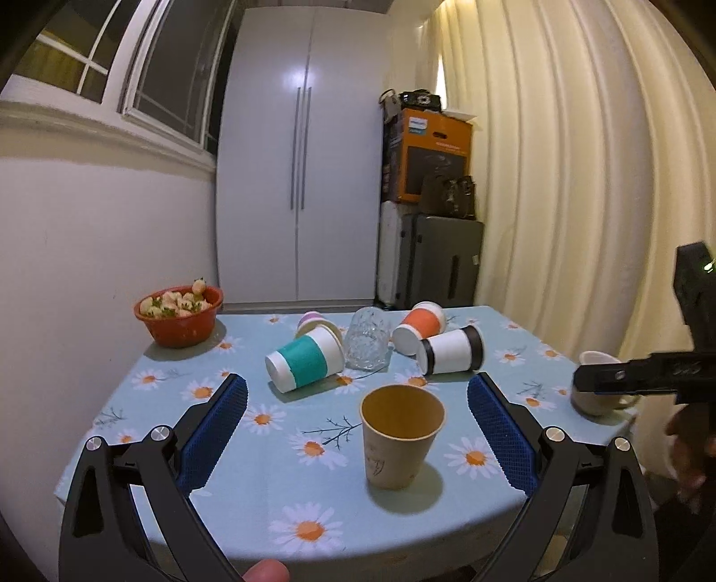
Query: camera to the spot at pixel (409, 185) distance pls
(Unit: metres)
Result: 1.375 metres or so.
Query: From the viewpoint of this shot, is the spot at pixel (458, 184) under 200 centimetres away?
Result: yes
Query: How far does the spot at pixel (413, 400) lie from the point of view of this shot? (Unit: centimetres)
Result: Estimated at 23.4 centimetres.
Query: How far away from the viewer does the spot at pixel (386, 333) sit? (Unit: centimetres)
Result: The spot at pixel (386, 333) sits about 42.1 centimetres away.
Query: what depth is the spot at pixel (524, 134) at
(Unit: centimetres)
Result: The camera is 90.2 centimetres from the spot at pixel (524, 134).
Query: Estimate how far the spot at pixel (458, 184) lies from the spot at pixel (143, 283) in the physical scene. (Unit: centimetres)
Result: Just about 144.0 centimetres.
